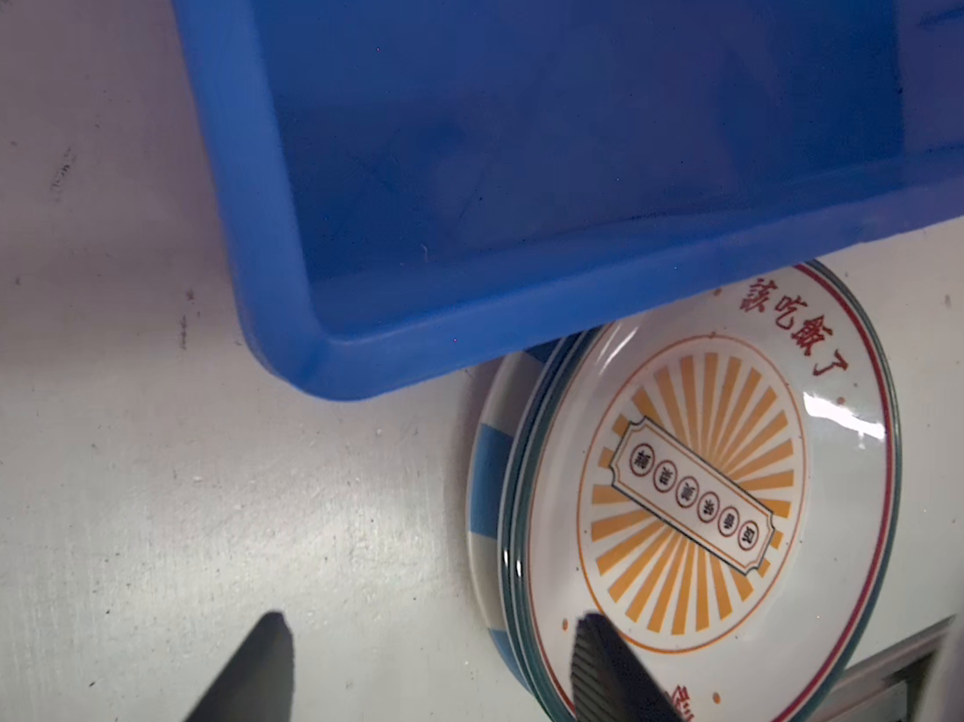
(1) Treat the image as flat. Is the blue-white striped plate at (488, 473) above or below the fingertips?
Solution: above
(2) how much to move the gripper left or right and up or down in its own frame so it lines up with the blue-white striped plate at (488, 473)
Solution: 21 millimetres to the right, 48 millimetres down
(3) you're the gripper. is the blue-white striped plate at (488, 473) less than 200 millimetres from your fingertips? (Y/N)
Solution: Y
